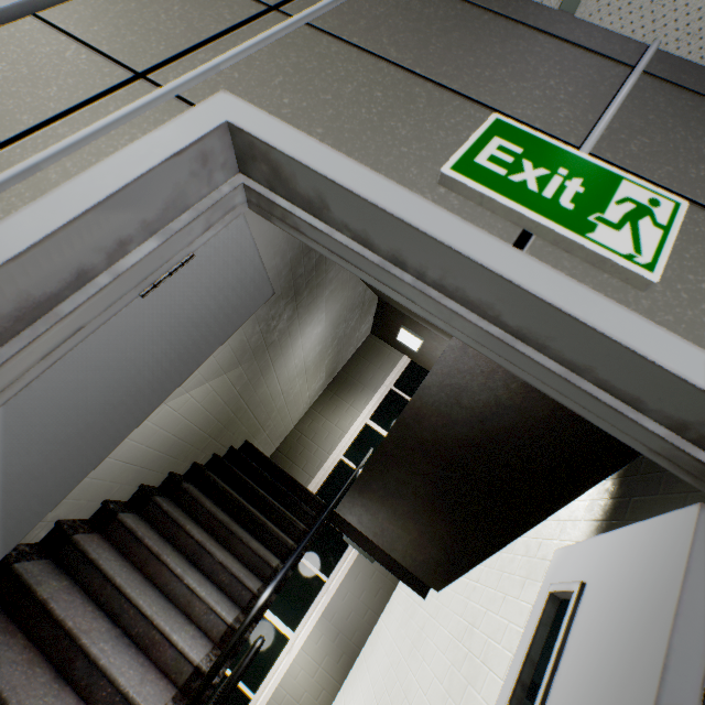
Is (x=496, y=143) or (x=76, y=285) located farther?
(x=496, y=143)

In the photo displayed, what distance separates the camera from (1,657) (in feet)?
5.68

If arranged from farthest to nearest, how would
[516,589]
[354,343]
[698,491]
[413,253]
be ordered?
[354,343] → [516,589] → [698,491] → [413,253]

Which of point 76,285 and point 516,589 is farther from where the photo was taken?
point 516,589

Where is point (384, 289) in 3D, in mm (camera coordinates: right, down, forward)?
(83, -163, 905)

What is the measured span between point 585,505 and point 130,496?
3699 mm

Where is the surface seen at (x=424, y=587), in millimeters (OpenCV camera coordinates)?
(896, 2919, 4375)

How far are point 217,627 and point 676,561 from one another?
2.82 meters

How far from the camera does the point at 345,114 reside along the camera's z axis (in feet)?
2.87

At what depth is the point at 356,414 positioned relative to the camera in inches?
272

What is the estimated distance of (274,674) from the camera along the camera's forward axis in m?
5.20

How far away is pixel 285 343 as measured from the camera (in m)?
4.02

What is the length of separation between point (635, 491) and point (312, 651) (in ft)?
17.3

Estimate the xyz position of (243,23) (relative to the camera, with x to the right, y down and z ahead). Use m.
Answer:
(-0.32, -0.96, 1.03)

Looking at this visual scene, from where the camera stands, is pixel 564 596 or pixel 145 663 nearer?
pixel 564 596

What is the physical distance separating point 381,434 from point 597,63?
640 cm

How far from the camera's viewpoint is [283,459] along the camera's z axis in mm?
6449

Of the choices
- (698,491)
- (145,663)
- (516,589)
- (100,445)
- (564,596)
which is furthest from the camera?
(516,589)

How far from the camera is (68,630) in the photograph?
1935 mm

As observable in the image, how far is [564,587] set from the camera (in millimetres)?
1204

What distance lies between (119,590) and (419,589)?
11.2 feet

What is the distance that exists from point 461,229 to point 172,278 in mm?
736

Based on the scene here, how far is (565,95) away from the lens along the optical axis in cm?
98
